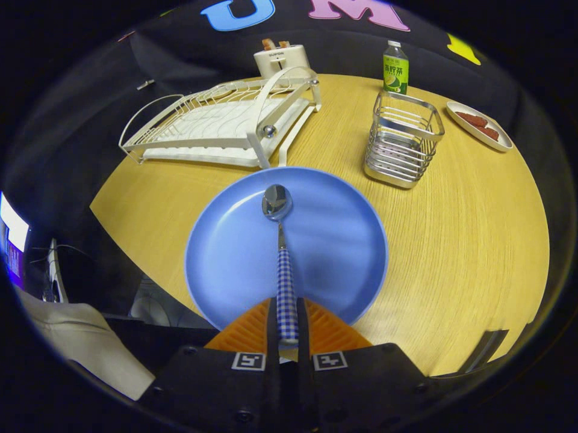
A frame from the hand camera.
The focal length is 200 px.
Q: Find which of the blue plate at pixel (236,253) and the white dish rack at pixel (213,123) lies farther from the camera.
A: the white dish rack
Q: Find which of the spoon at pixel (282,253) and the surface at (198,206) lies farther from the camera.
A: the surface at (198,206)
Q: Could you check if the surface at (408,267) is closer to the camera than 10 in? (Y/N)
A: Y
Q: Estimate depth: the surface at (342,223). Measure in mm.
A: around 186 mm
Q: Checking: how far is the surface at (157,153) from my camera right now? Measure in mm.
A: around 345 mm
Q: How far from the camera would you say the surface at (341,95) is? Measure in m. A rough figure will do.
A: around 0.37 m
